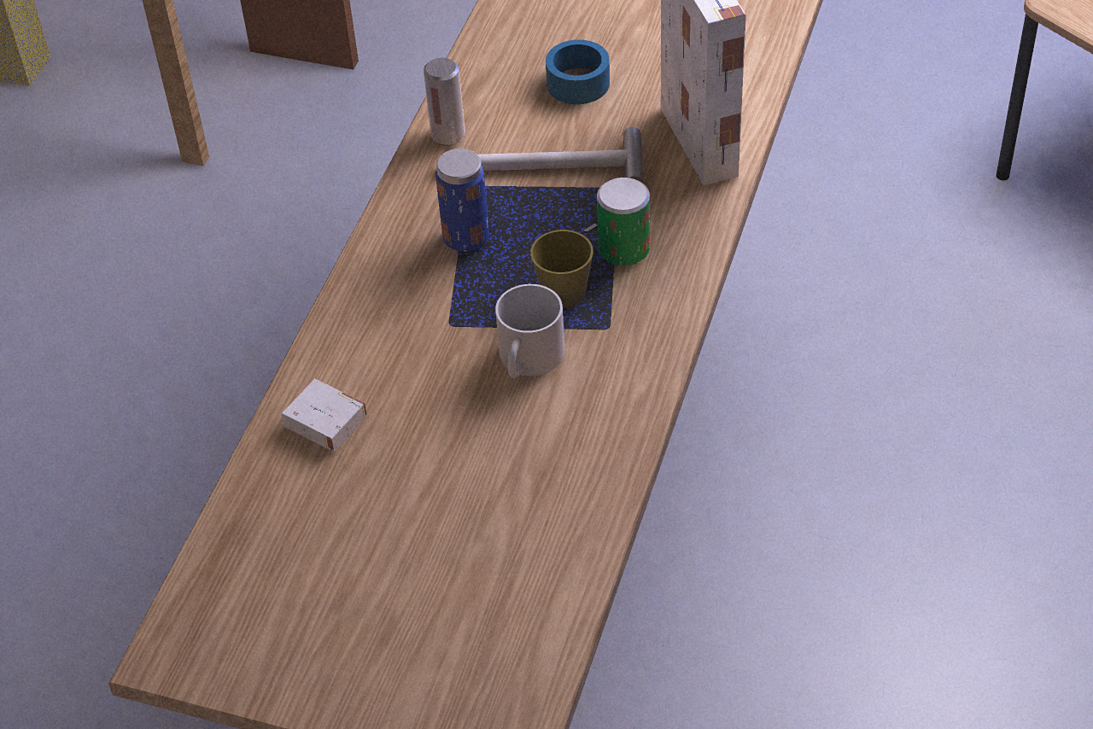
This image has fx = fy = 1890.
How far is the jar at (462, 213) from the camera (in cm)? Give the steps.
Real span ≈ 15.3 cm
Edge pixels: (457, 148), (466, 250)
Span in the image = √((466 - 457)² + (250 - 148)²) = 102 px
Depth = focal length · real span / span in the image = 1890 · 15.3 / 102 = 283.5 cm
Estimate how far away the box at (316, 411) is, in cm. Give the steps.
Real span ≈ 9.1 cm
Edge pixels: (295, 400), (354, 430)
Span in the image = √((354 - 295)² + (430 - 400)²) = 66 px
Depth = focal length · real span / span in the image = 1890 · 9.1 / 66 = 260.6 cm
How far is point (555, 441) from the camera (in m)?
2.496
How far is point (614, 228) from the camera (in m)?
2.649
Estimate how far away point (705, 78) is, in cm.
266.2
